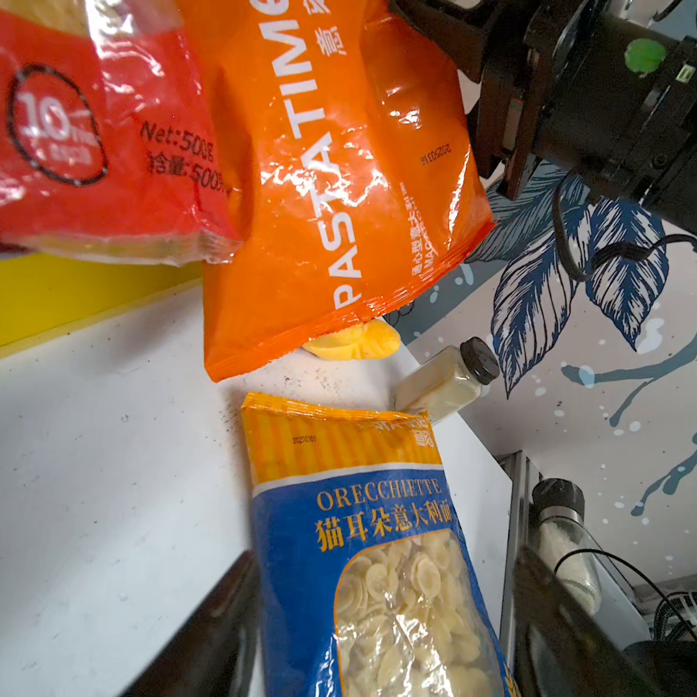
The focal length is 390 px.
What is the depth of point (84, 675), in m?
0.161
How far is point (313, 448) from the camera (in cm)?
26.3
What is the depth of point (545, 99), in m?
0.161
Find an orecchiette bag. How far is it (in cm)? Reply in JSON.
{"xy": [377, 622], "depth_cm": 22.3}
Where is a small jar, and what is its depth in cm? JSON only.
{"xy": [451, 378], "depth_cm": 36.1}
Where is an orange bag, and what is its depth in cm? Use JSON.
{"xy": [358, 201], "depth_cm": 16.9}
